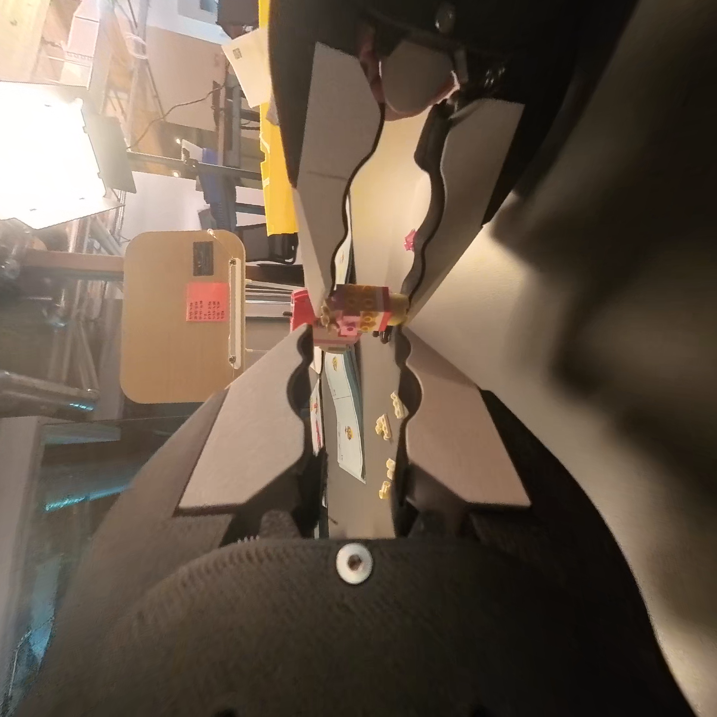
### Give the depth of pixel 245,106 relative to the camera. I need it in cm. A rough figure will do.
300 centimetres

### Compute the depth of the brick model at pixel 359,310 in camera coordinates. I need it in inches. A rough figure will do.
6 inches

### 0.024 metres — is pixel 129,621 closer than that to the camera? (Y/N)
N

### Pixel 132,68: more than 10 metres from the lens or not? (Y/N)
N

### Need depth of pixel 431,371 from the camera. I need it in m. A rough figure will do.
0.10 metres

